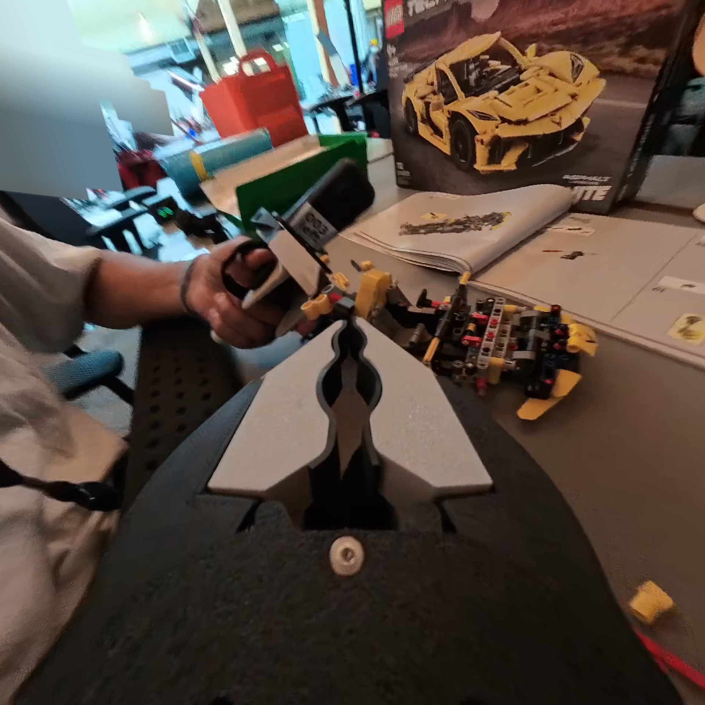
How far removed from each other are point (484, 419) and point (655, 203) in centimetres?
46.7

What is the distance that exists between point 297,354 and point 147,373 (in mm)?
280

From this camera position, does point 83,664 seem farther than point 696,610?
No

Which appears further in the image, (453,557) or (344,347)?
(344,347)

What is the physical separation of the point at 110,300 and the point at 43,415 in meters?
0.15

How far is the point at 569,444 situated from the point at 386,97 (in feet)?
4.25

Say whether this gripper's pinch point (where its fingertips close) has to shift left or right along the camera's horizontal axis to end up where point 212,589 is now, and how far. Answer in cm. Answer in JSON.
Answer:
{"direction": "left", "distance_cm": 2.1}

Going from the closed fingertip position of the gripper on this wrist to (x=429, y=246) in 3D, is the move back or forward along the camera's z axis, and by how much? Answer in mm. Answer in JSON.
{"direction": "forward", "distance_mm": 227}

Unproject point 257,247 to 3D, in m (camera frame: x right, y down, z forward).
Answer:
(-0.067, -0.075, 0.210)

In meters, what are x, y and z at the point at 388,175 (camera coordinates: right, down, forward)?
(0.083, -0.411, 0.687)

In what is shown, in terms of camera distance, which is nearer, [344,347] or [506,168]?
[344,347]

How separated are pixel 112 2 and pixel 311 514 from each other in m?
6.88

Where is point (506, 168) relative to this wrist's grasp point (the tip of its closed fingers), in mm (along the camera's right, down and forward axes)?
(219, -246, 268)

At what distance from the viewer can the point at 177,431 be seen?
240 mm

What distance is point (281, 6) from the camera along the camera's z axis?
14.801 ft

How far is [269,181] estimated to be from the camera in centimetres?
51.0

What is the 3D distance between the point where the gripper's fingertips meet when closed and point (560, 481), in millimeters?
152

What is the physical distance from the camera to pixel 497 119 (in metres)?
0.40

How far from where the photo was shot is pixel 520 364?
20.8cm

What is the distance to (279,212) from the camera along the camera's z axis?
21.72 inches

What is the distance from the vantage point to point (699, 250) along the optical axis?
0.28 m

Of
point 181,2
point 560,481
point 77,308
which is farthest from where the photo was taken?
point 181,2

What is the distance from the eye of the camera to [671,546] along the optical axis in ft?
0.46

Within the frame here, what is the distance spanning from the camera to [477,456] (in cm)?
7.1

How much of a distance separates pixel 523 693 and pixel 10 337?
16.42 inches

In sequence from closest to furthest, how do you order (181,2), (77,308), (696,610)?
(696,610), (77,308), (181,2)

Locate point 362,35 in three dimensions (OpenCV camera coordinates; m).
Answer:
(0.149, -4.508, 4.206)
